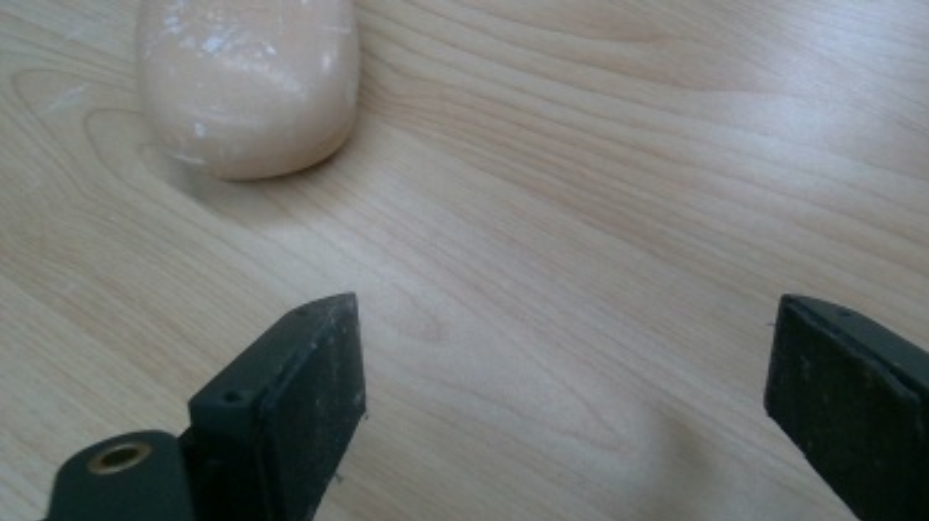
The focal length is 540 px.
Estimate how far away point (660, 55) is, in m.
0.178
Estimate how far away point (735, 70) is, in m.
0.176
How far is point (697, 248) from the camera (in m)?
0.145
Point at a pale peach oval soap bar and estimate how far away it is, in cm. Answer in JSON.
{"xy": [248, 62], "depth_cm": 13.1}
